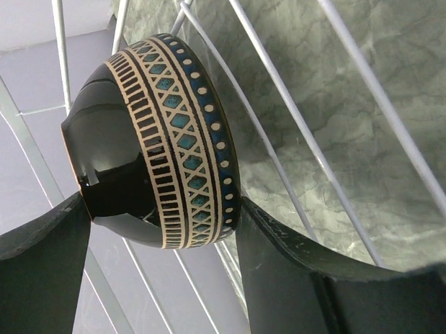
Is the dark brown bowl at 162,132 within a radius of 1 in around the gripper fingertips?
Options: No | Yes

No

